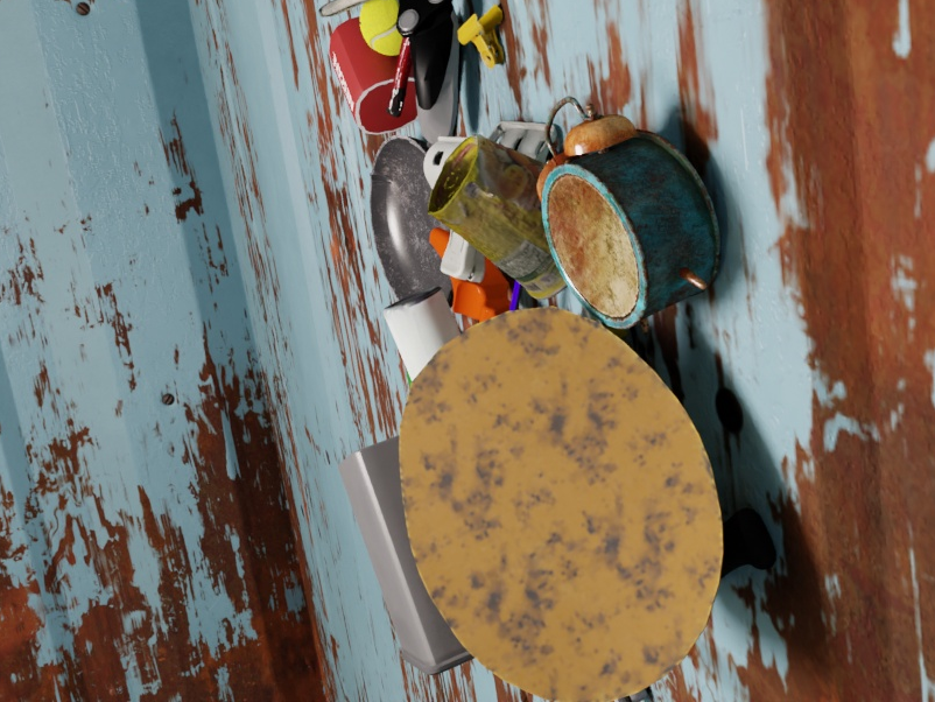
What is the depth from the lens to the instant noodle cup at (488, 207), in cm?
79.1
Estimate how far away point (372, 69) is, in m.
1.12
